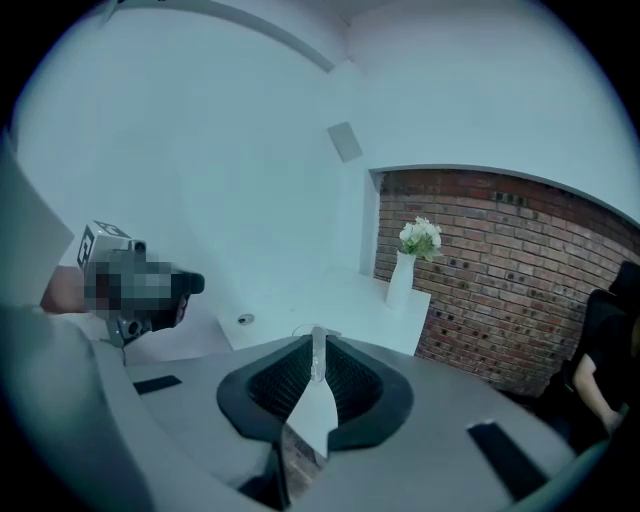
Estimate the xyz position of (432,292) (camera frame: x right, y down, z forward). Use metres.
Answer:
(0.680, 0.216, 0.771)

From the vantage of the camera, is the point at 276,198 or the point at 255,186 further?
the point at 276,198

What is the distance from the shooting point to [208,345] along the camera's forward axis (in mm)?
449

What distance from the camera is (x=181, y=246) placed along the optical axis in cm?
37.0

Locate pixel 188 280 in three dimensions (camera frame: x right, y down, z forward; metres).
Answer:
(-0.156, 0.028, 0.144)

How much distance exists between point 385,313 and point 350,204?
0.618 m

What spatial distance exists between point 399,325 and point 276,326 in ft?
1.404

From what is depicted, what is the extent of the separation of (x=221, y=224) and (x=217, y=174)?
0.170 metres

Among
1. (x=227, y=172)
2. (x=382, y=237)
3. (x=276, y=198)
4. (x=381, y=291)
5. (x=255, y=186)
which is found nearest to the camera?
(x=227, y=172)

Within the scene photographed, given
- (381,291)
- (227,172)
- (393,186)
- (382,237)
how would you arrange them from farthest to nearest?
(382,237) → (393,186) → (381,291) → (227,172)

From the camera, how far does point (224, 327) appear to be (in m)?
0.426

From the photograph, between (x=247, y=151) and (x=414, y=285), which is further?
(x=414, y=285)

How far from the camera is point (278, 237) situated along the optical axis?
24.71 inches

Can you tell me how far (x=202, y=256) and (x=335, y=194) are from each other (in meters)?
0.731

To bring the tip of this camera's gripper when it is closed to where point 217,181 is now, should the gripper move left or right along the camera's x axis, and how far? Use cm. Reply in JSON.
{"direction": "left", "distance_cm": 33.3}

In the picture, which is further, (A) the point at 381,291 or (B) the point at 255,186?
(A) the point at 381,291

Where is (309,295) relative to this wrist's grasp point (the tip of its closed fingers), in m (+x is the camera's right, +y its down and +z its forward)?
(-0.040, 0.123, 0.560)

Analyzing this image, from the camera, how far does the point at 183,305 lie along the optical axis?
15.5 centimetres

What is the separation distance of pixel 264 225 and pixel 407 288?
0.607 meters

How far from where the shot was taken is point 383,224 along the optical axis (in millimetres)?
928

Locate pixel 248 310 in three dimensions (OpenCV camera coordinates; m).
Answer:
(-0.277, 0.209, 0.532)

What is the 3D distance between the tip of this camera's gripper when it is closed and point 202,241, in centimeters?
49.9

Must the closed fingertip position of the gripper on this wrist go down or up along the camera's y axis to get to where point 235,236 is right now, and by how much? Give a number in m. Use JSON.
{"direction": "up", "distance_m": 0.126}

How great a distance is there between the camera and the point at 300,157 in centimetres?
62.0

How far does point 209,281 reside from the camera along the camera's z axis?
0.450 meters

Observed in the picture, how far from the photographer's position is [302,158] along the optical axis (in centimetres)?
62.9

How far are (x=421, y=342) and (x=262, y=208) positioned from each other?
1245 mm
